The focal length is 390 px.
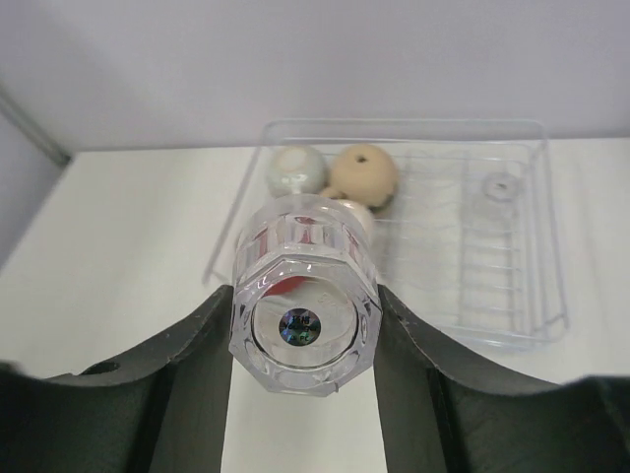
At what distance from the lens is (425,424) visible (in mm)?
76

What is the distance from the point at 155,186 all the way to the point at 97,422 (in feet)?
2.65

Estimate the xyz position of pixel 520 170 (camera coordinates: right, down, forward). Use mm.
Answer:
(333, -112, 620)

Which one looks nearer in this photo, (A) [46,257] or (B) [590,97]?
(B) [590,97]

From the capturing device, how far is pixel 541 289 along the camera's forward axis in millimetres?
506

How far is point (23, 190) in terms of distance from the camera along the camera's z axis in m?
0.79

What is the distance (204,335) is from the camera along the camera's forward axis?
9.5cm

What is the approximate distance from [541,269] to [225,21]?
577 millimetres

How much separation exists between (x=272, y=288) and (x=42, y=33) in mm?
782

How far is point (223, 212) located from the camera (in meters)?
0.71

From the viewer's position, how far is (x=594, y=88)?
55.6cm

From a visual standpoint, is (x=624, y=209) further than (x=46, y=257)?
No

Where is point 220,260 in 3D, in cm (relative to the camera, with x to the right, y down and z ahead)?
(-15.9, 3.5, 64.6)

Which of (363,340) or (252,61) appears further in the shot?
(252,61)

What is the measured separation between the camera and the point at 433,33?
0.53m

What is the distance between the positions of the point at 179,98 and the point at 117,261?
12.61 inches

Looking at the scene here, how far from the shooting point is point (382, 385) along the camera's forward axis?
0.12 m

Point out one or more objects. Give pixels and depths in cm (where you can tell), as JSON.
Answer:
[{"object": "small faceted clear glass", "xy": [305, 296]}, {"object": "dish rack", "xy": [551, 296], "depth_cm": 49.9}]
